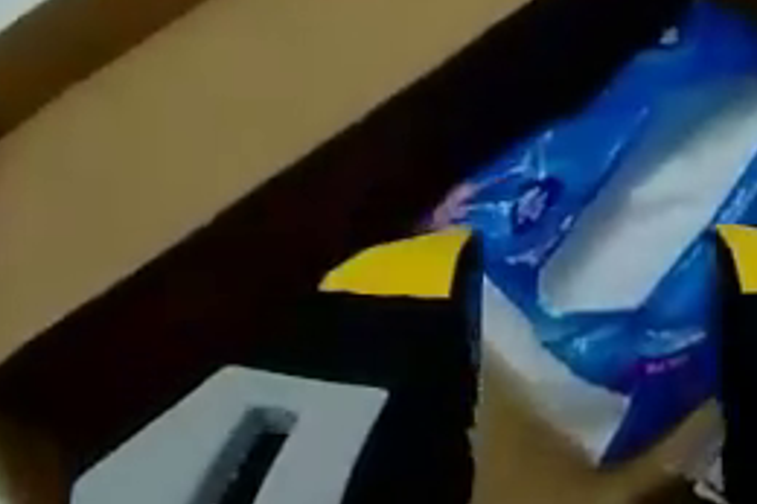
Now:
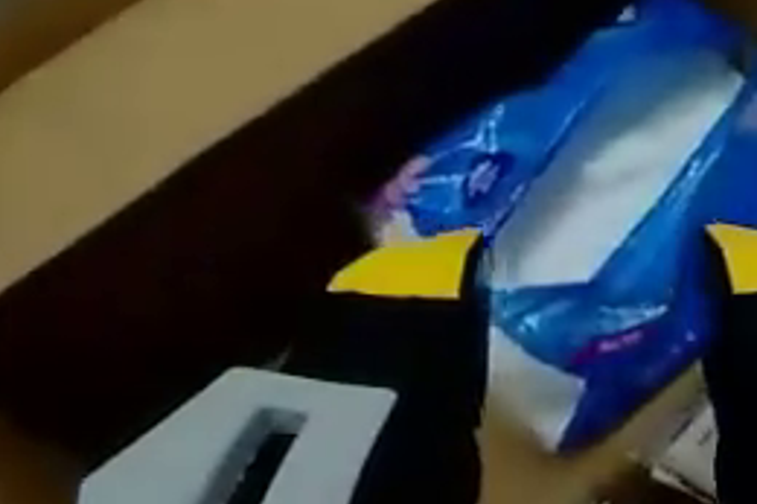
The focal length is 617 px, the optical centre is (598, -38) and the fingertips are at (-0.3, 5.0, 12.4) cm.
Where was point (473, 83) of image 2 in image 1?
[519, 109]
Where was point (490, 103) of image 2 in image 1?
[537, 129]
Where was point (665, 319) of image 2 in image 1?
[710, 341]
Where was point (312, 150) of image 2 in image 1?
[362, 180]
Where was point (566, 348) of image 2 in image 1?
[612, 369]
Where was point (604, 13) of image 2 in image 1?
[646, 35]
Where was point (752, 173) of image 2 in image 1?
out of view
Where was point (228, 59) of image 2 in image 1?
[275, 88]
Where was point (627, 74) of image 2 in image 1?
[672, 98]
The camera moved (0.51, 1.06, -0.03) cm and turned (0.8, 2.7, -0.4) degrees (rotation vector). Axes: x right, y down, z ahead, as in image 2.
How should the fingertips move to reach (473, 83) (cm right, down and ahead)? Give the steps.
Match in image 1: (519, 109)
Lens distortion: small
With the camera's turn undone = (519, 109) rotated by (-0.8, -2.7, 0.4) degrees = (488, 119)
Parallax in y = 119 - 83 = 36 px
Pixels from centre = 119 - (-38) = 157 px
Depth = (focal length * move down - pixels from centre * move ahead) / parallax = (617 * 1.06 - 157 * (-0.03)) / 36 = (654.02 - (-4.71)) / 36 = 658.73 / 36 = 18.3 cm
Right of the camera = (x - centre x) * depth / focal length = (473 - 598) * 18.3 / 617 = -3.7 cm
Down from the camera = (y - centre y) * depth / focal length = (83 - (-38)) * 18.3 / 617 = 3.6 cm
From the fingertips = (right, down, depth) - fingertips = (-3.7, 3.6, 18.3) - (-0.3, 5.0, 12.4) = (-3.4, -1.4, 5.9) cm
If I closed now, would that point be between the fingertips? no
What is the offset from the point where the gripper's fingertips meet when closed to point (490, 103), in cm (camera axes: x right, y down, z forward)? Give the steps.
Match in image 1: (537, 129)
Lens distortion: small
With the camera's turn undone = (537, 129) rotated by (-0.8, -2.7, 0.4) degrees = (506, 139)
Parallax in y = 139 - 103 = 36 px
Pixels from centre = 139 - (-38) = 177 px
Depth = (focal length * move down - pixels from centre * move ahead) / parallax = (617 * 1.06 - 177 * (-0.03)) / 36 = (654.02 - (-5.31)) / 36 = 659.33 / 36 = 18.3 cm
Right of the camera: about -3.3 cm
Down from the camera: about 4.3 cm
From the fingertips = (right, down, depth) - fingertips = (-3.3, 4.3, 18.3) - (-0.3, 5.0, 12.4) = (-3.0, -0.7, 5.9) cm
If I closed now, would that point be between the fingertips? no
